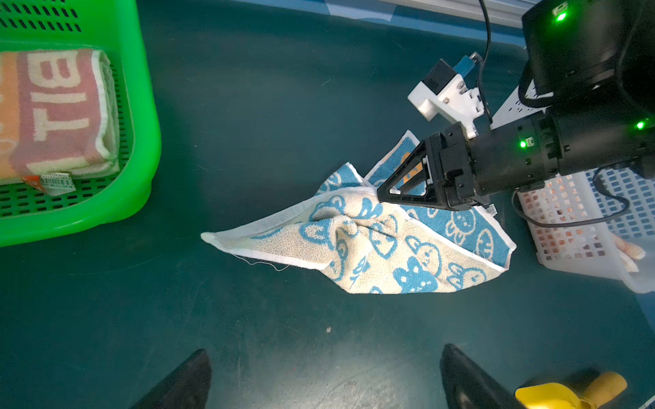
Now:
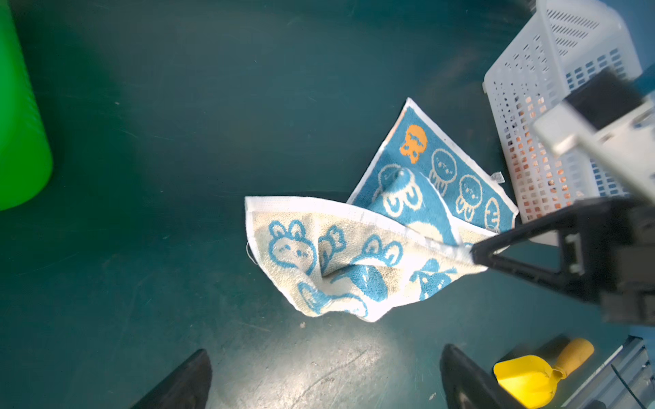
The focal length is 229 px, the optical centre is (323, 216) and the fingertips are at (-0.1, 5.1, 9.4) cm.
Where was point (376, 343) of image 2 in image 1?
[395, 354]
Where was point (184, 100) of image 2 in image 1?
[241, 142]
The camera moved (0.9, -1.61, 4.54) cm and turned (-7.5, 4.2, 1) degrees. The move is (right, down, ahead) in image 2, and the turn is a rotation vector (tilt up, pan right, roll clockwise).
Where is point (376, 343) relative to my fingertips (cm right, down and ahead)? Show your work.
In image 1: (395, 354)
Lens distortion: small
Without the rotation = (395, 354) rotated by (7.5, -4.2, -1) degrees = (375, 313)
Disparity in y = 313 - 343 = -30 px
Pixels from centre = 313 - 216 = 97 px
Depth = (focal length · move down - pixels from centre · move ahead) / disparity = (229 · (-1.61) - 97 · 4.54) / (-30) = (-368.69 - 440.38) / (-30) = -809.07 / (-30) = 27.0 cm
Right of the camera ≈ 6.2 cm
Down from the camera ≈ 13.9 cm
From the fingertips = (right, down, depth) - fingertips = (6.2, 13.9, 27.0) - (-0.1, 5.1, 9.4) = (6.3, 8.8, 17.6) cm
Would closing now pinch that exact spot? no
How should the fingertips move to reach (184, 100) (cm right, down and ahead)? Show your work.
In image 1: (241, 142)
Lens distortion: small
Without the rotation = (241, 142) rotated by (7.5, -4.2, -1) degrees = (215, 106)
Disparity in x = 215 - 184 = 31 px
Pixels from centre = 215 - 323 = -108 px
Depth = (focal length · move right - pixels from centre · move ahead) / disparity = (229 · 0.9 - (-108) · 4.54) / 31 = (206.1 - (-490.32)) / 31 = 696.42 / 31 = 22.5 cm
Right of the camera ≈ -13.8 cm
Down from the camera ≈ -10.8 cm
From the fingertips = (right, down, depth) - fingertips = (-13.8, -10.8, 22.5) - (-0.1, 5.1, 9.4) = (-13.7, -15.9, 13.1) cm
Would closing now pinch that exact spot? no
